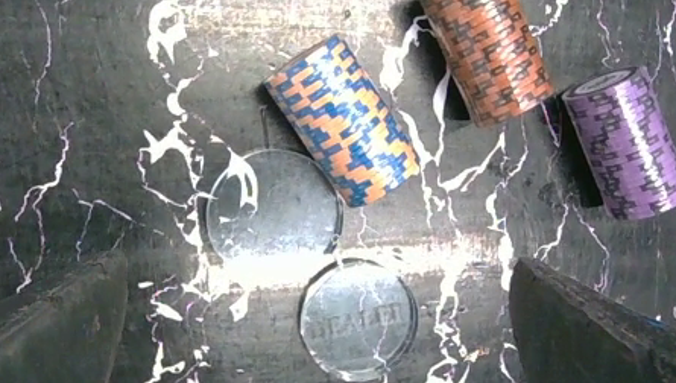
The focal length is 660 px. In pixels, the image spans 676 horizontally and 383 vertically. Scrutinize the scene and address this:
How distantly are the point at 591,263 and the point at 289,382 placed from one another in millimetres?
173

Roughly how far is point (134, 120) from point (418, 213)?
0.466ft

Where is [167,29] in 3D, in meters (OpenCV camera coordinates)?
(-0.075, -0.071, 0.288)

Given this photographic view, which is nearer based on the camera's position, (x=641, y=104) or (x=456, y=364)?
(x=641, y=104)

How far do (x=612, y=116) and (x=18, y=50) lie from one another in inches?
10.52

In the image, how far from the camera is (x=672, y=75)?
1.170 ft

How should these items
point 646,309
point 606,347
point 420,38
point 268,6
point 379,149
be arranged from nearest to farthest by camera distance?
1. point 606,347
2. point 379,149
3. point 268,6
4. point 420,38
5. point 646,309

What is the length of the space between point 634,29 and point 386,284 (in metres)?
0.19

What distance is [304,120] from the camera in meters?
0.28

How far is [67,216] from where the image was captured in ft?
0.94

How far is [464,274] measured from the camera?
0.34 m

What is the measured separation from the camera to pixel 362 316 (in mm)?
323

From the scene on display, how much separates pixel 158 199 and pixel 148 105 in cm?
4.2

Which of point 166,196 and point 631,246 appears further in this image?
point 631,246

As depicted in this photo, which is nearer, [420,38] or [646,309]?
[420,38]

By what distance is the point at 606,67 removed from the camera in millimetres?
346

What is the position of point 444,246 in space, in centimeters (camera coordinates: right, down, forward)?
(5.3, 2.8, 33.3)

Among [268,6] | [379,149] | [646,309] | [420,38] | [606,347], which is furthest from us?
[646,309]

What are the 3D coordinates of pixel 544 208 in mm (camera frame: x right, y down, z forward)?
(108, 9, 345)

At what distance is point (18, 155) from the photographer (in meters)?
0.28

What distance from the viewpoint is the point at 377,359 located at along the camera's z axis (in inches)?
12.90

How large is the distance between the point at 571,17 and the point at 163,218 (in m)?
0.23

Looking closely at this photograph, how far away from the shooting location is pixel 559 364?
0.387 ft
